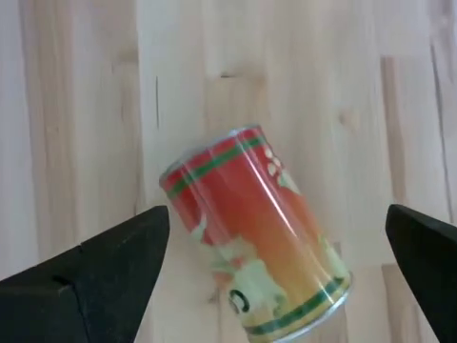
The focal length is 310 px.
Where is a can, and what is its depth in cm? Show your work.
Pixel: (280, 272)
Edge pixels: (210, 264), (307, 207)
Apparent size = sqrt((307 - 210)^2 + (264 - 207)^2) = 113 px
True size ≈ 5.9 cm
Depth = focal length * true size / apparent size = 310 * 5.9 / 113 = 16.2 cm
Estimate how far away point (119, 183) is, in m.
0.213
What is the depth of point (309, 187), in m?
0.226
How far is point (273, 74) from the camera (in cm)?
22.7
